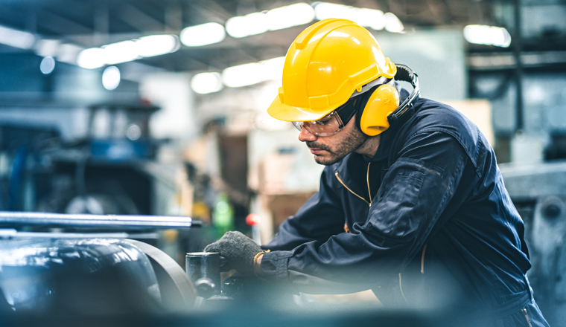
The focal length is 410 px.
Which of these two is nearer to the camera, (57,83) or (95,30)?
(57,83)

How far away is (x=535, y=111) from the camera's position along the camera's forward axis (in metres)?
5.09

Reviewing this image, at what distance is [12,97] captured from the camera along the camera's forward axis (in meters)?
6.25

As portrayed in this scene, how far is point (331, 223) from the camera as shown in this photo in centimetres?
160

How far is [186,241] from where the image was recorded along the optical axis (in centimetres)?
455

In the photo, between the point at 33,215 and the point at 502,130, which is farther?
the point at 502,130

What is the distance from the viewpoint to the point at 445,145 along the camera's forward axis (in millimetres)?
1121

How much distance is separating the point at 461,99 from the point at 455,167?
408 centimetres

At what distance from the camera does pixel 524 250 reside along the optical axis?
1.39 m

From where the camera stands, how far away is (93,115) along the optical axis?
5551 mm

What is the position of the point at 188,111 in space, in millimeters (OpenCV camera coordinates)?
(-2782, -1550, 12102)

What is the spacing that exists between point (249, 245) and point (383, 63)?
74cm

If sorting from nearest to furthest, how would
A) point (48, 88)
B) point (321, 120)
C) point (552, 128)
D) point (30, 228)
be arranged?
1. point (321, 120)
2. point (30, 228)
3. point (552, 128)
4. point (48, 88)

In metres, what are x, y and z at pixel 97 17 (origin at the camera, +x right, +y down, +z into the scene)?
(-4.29, -3.39, 9.50)

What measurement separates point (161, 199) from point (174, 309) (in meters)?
4.23

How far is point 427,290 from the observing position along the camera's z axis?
4.03 feet

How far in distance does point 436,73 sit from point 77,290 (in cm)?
455

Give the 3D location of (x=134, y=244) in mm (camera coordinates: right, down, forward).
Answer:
(-474, 258, 1309)

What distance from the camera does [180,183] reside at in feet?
16.4

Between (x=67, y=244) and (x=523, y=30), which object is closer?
(x=67, y=244)

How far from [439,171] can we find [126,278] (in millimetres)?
903

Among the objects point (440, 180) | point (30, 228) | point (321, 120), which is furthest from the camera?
point (30, 228)

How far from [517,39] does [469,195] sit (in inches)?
159
